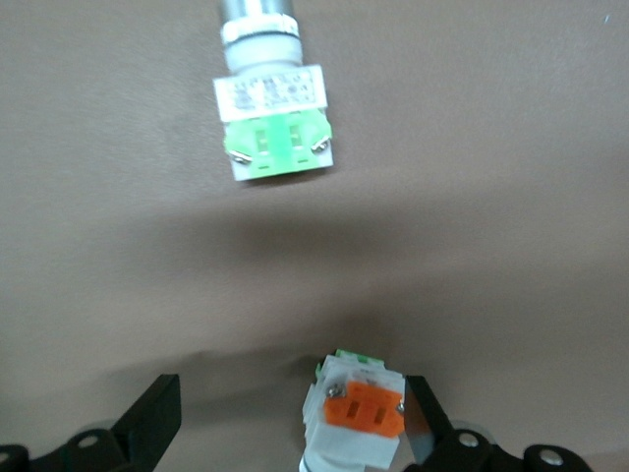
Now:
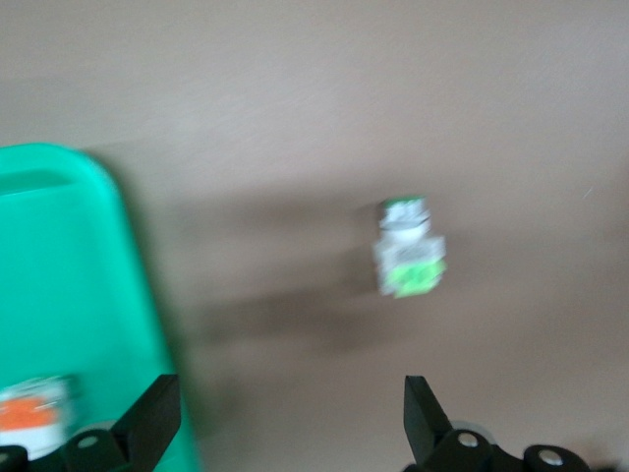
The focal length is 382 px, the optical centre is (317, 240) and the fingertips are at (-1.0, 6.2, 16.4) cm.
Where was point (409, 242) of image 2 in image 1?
[260, 67]
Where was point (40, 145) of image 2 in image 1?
out of view
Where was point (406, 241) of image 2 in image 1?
[254, 65]
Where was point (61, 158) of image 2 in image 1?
out of view
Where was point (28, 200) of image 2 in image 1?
out of view
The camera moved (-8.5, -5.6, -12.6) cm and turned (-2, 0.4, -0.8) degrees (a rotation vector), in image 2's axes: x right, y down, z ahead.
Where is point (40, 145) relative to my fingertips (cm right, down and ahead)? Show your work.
Same point in image 1: out of view, so can't triangulate
Depth ≈ 21.0 cm
Right of the camera ≈ -15.4 cm
Down from the camera ≈ -5.3 cm
Offset = (right, down, depth) − fingertips = (-15.4, -5.3, 21.0) − (-1.0, 6.2, 16.4) = (-14.4, -11.5, 4.6) cm
Between the fingers? no
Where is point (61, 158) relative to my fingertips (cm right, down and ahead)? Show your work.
Same point in image 1: out of view, so can't triangulate
Depth ≈ 21.2 cm
Right of the camera ≈ -14.4 cm
Down from the camera ≈ -4.6 cm
Offset = (right, down, depth) − fingertips = (-14.4, -4.6, 21.2) − (-1.0, 6.2, 16.4) = (-13.4, -10.8, 4.8) cm
Between the fingers? no
